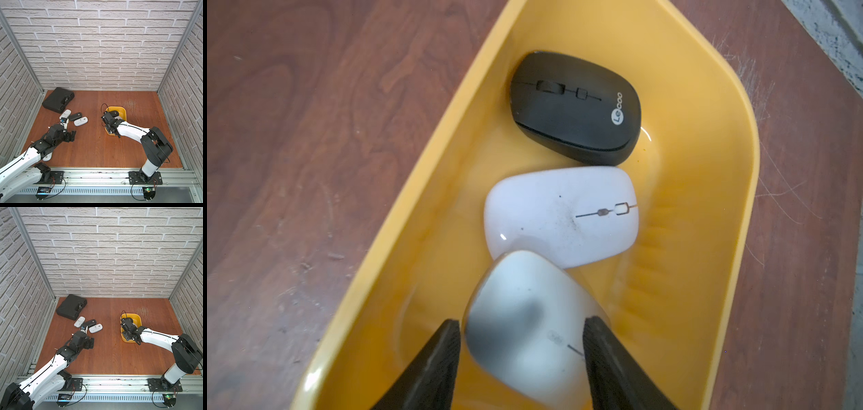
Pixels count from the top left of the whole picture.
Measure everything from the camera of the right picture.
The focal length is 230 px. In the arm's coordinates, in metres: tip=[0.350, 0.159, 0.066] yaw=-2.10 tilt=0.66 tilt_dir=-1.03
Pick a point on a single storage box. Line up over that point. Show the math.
Single storage box: at (704, 177)
Where the gripper would land: (515, 319)
Error right in the picture ≈ 0.136 m
Error up in the picture ≈ 0.074 m
Picture right, in the arm's axes = (cos(yaw), sin(yaw)) = (cos(-2.10), sin(-2.10)) = (-0.505, -0.863)
Picture up, in the arm's axes = (-sin(yaw), cos(yaw)) = (0.863, -0.505)
Move = error right × picture right + error up × picture up = 0.136 × (-0.505, -0.863) + 0.074 × (0.863, -0.505) = (-0.005, -0.155) m
Goal = tip + move = (0.350, 0.159) + (-0.005, -0.155) = (0.345, 0.004) m
Length of the move = √((-0.005)² + (-0.155)²) = 0.155 m
Lined up before the move (within 0.02 m)? 0.155 ≥ 0.02, so no
